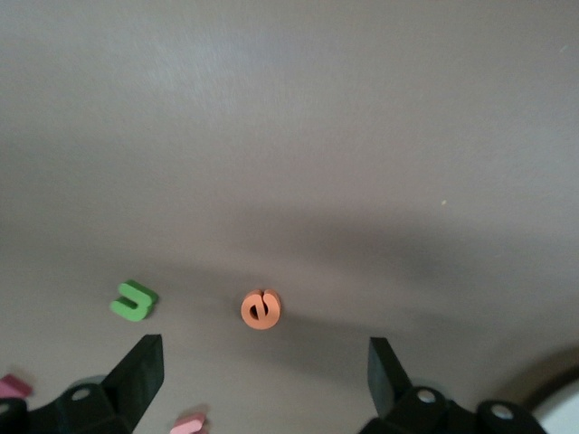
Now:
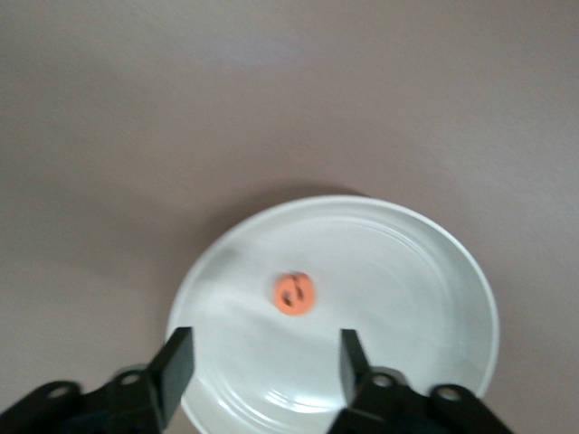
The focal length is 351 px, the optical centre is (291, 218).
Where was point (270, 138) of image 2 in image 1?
[542, 316]
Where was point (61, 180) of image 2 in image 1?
[367, 385]
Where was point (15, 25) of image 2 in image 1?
[325, 282]
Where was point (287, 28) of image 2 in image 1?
[544, 229]
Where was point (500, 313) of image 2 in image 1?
out of view
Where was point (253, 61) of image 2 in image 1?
[519, 261]
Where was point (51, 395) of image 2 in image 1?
on the gripper
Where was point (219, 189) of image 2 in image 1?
[502, 365]
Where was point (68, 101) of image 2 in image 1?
[368, 326]
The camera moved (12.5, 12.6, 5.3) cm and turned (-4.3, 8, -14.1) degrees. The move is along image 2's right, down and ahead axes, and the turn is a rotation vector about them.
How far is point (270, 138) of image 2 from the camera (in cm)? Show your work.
In image 1: (542, 316)
Lens distortion: small
With the camera's turn undone = (542, 316) rotated by (4.3, -8, 14.1) degrees = (446, 328)
Shift in y = 328 − 138 = 190 px
Pixels from centre = 328 − 218 = 110 px
Depth = (focal length × move down − pixels from centre × move ahead) ÷ shift = (351 × 12.6 − 110 × 5.3) ÷ 190 = (4422.6 − 583) ÷ 190 = 3839.6 ÷ 190 = 20.2 cm
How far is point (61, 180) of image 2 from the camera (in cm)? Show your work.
In image 1: (367, 385)
Lens distortion: small
With the camera's turn undone = (367, 385) rotated by (4.3, -8, 14.1) degrees = (278, 359)
Shift in x = 278 − 61 = 217 px
Pixels from centre = 278 − 291 = -13 px
Depth = (focal length × move right − pixels from centre × move ahead) ÷ shift = (351 × 12.5 − (-13) × 5.3) ÷ 217 = (4387.5 − (-68.9)) ÷ 217 = 4456.4 ÷ 217 = 20.5 cm
